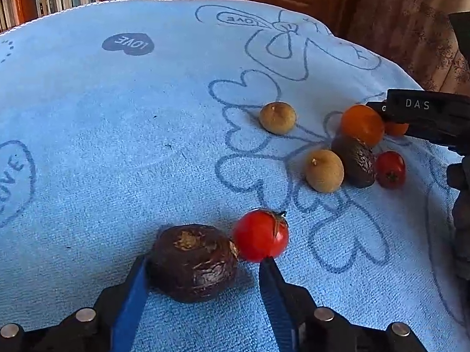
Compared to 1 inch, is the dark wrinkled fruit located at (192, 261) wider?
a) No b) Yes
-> b) Yes
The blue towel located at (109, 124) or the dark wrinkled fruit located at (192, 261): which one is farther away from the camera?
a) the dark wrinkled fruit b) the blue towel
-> b) the blue towel
